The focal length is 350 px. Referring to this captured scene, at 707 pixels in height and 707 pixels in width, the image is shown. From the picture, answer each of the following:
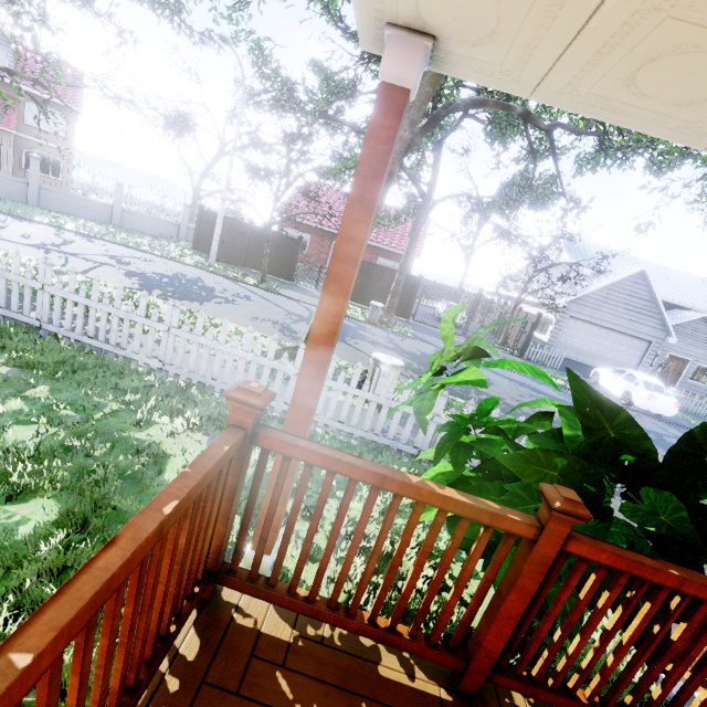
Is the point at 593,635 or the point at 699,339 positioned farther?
the point at 699,339

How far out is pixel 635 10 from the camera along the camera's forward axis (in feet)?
4.15

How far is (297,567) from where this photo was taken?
62.2 inches

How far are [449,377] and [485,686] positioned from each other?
1.72 m

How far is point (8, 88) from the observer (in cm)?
2331

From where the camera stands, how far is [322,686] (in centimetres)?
148

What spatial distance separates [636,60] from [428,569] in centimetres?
365

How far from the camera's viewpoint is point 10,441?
321 centimetres

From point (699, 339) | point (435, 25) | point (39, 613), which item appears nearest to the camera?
point (39, 613)

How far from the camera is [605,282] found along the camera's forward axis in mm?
20000

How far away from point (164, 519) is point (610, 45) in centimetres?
235

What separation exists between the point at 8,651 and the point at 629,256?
131 feet

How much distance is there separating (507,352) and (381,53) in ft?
66.1

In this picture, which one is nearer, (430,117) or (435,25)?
(435,25)

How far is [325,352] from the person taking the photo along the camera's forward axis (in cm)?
221

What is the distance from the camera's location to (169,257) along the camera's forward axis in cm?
1653

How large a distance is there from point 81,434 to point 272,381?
3.21m

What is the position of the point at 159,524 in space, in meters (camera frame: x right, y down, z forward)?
(-0.49, 0.43, 0.89)

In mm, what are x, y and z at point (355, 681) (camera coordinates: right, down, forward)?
(7, 1422, 1535)

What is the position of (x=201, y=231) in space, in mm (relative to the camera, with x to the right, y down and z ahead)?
(-8708, -6998, 20266)

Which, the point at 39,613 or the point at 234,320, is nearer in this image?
the point at 39,613

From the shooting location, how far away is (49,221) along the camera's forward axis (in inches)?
620

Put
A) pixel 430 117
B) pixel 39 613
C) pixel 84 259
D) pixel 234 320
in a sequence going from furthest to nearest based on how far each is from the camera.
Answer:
pixel 84 259, pixel 234 320, pixel 430 117, pixel 39 613
